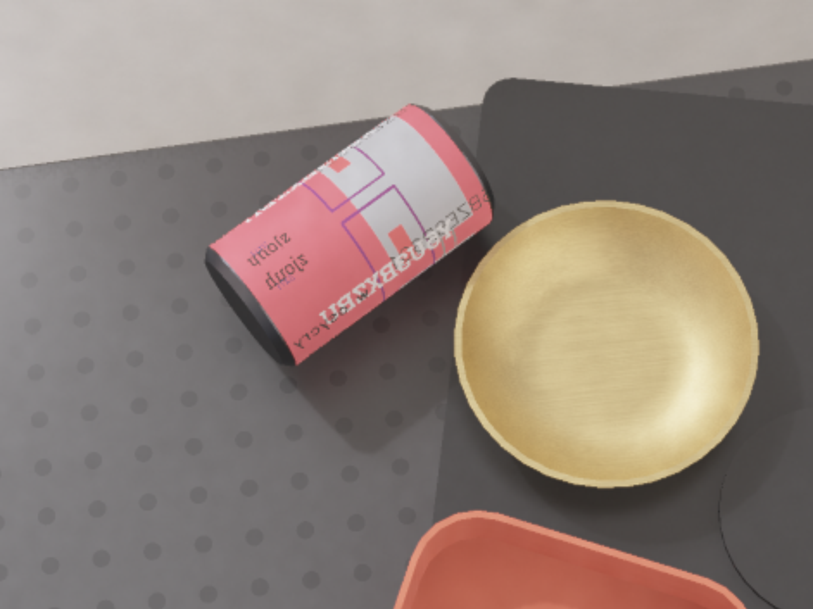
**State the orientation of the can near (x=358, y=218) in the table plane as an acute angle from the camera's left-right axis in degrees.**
38

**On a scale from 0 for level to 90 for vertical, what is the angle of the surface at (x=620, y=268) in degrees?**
26

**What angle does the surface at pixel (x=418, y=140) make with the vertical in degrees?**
81

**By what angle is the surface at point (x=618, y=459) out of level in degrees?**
38

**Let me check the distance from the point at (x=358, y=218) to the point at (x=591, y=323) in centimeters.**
12.4

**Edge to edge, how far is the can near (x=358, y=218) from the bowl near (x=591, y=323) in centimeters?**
1.0

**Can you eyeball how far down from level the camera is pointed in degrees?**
69

